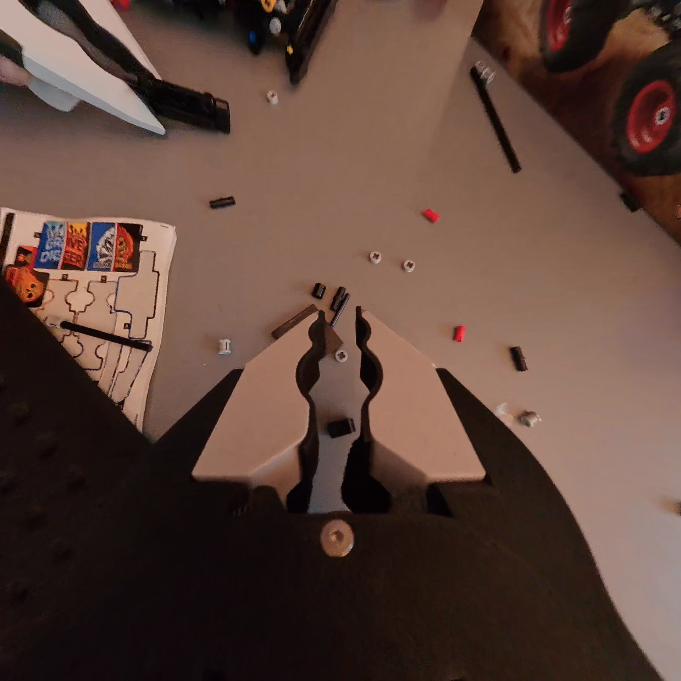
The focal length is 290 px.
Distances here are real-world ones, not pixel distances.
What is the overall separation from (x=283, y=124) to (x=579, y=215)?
0.736 feet

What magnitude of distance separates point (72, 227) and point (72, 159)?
5.2cm

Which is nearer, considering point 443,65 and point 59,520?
point 59,520

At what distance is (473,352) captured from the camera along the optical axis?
18.3cm

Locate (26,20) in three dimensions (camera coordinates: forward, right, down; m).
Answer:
(0.143, -0.157, -0.160)

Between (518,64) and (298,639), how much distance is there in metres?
0.34

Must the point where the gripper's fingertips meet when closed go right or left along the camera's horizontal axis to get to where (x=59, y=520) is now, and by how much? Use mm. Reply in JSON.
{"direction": "left", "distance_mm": 133}

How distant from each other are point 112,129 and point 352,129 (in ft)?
0.56

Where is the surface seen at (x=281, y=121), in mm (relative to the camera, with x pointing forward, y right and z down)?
(209, -43, -160)

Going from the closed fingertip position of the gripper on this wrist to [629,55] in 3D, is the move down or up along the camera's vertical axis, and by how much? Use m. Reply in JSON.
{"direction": "up", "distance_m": 0.156}

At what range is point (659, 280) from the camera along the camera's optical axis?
19.9 cm

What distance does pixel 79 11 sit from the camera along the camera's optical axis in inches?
6.27

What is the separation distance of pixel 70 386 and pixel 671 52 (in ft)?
1.24

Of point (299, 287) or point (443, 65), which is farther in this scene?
point (443, 65)

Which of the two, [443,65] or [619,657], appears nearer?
[619,657]

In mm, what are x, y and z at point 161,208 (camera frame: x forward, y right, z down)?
(191, -120, -88)

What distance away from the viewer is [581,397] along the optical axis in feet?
0.59

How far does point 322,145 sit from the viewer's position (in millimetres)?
207

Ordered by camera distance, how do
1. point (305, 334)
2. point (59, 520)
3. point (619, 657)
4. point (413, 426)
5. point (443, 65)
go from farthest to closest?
point (443, 65) → point (59, 520) → point (305, 334) → point (413, 426) → point (619, 657)

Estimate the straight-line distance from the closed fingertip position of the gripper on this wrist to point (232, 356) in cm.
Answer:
7.5

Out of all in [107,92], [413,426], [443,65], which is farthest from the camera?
[443,65]

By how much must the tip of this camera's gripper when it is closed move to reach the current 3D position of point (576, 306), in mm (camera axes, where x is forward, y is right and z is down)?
(40, 159, -8)

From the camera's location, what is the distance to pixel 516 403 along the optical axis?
0.18 meters

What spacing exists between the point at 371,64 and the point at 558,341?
249mm

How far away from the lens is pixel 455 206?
20.3 centimetres

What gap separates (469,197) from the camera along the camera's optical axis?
20.5cm

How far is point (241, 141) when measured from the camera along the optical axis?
0.20m
